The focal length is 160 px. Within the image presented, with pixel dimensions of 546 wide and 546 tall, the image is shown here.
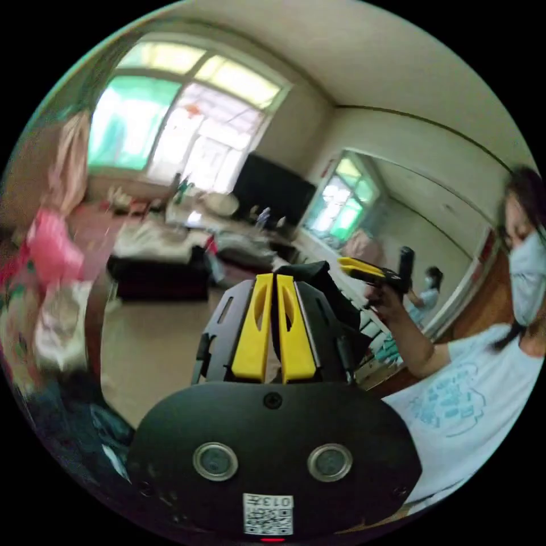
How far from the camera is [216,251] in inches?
25.04
